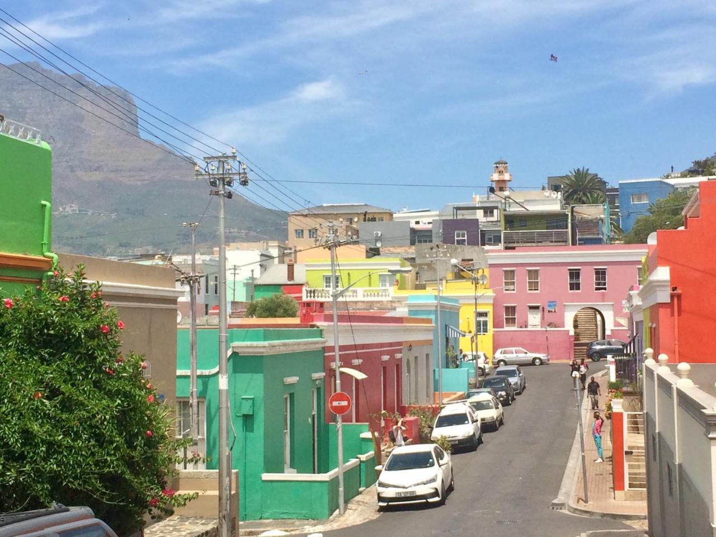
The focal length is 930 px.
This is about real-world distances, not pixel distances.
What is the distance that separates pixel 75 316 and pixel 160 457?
8.21ft

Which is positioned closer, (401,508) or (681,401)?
(681,401)

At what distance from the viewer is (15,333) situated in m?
12.6

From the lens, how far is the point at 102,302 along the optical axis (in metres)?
13.8

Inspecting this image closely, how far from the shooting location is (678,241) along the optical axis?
23719 mm

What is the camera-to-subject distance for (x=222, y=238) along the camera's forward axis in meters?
21.4

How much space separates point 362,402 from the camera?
1307 inches

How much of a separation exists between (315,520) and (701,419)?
47.1 feet

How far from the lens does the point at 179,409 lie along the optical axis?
2455 centimetres

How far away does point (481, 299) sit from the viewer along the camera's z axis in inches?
2502

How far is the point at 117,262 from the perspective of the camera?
1808cm

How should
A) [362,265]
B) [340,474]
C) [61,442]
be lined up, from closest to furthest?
[61,442] < [340,474] < [362,265]

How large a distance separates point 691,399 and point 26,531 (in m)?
7.49

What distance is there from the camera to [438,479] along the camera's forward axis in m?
23.8

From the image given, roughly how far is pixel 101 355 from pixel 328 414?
55.1ft

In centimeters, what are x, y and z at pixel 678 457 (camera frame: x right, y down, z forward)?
(441, 261, 1286)

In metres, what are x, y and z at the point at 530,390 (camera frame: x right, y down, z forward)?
(9.02, 6.39, 48.84)

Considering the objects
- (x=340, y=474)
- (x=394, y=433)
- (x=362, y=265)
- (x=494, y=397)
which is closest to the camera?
(x=340, y=474)

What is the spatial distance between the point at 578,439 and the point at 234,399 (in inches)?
640

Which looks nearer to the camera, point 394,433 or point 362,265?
point 394,433

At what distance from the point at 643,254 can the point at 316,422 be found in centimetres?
3991

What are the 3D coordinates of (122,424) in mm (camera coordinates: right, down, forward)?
(-3332, 2215, 13242)

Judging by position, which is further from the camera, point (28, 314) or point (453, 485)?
point (453, 485)
